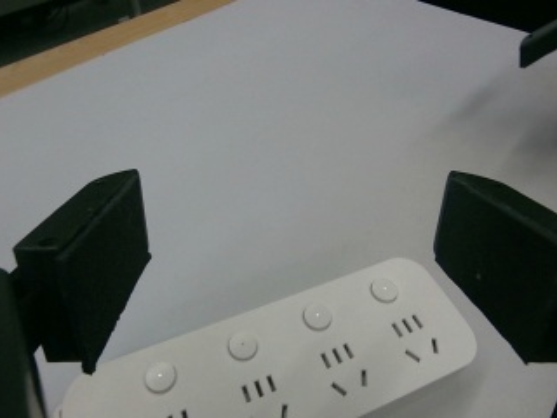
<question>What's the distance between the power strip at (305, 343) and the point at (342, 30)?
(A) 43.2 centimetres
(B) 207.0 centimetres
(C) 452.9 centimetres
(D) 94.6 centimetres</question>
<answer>A</answer>
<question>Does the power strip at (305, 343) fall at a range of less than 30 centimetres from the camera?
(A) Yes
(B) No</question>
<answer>A</answer>
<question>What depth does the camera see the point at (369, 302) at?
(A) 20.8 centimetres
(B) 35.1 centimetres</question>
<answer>A</answer>
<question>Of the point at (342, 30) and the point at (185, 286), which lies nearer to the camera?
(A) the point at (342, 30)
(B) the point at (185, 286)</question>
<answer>B</answer>
